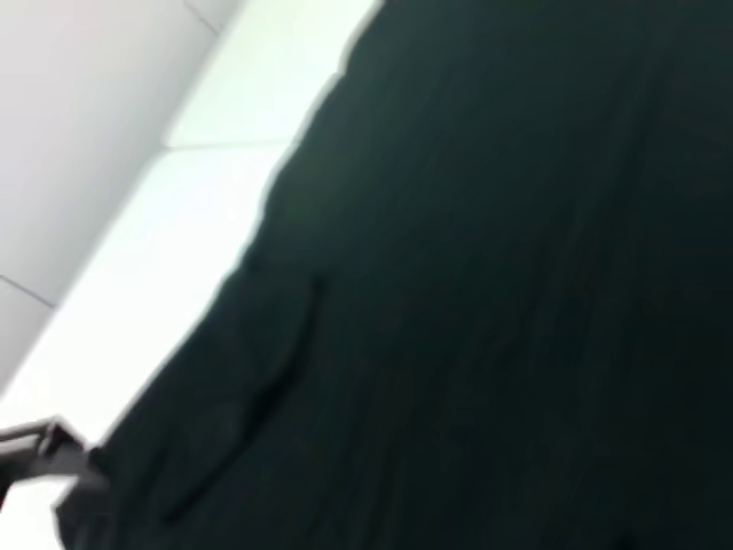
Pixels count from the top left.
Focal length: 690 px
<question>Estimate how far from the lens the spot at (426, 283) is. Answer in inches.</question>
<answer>16 in.</answer>
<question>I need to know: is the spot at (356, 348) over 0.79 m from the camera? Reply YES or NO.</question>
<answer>NO.</answer>
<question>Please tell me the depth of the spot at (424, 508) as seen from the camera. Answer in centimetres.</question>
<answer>33 cm.</answer>
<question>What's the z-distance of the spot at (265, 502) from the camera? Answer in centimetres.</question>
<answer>40 cm.</answer>
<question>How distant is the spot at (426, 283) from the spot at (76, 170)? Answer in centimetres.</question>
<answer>56 cm.</answer>
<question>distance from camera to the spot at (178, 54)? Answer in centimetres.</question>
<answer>85 cm.</answer>
